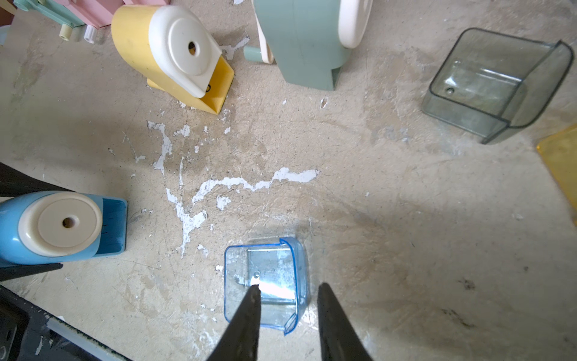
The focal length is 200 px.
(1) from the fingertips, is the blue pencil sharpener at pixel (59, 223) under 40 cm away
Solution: Yes.
